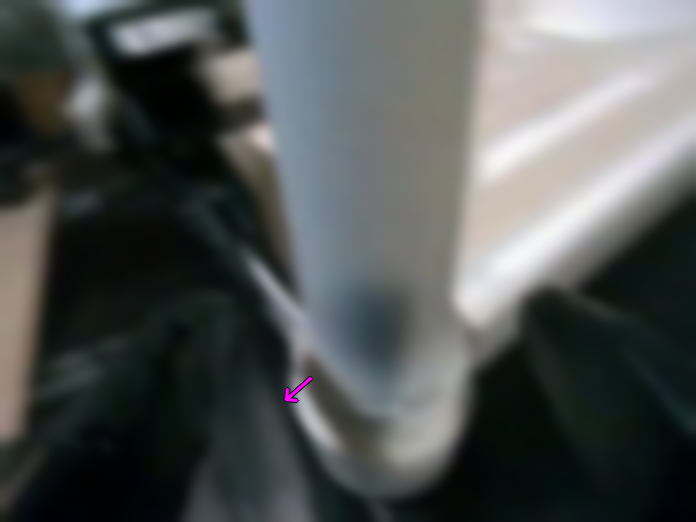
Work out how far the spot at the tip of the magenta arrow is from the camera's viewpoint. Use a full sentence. The spot at the tip of the magenta arrow has a depth from the camera of 183 millimetres.
